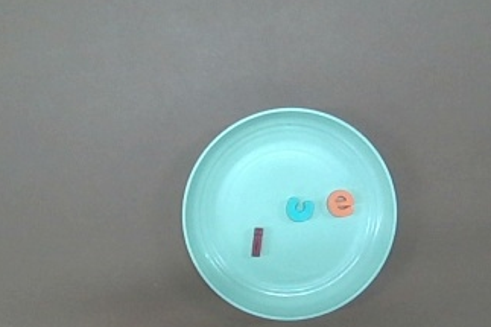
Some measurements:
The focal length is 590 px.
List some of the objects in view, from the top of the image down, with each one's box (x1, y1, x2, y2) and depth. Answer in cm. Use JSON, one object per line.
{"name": "blue plate", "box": [182, 108, 397, 321], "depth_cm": 55.7}
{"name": "orange letter", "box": [327, 190, 354, 217], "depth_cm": 55.6}
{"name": "blue letter", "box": [286, 196, 315, 222], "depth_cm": 55.6}

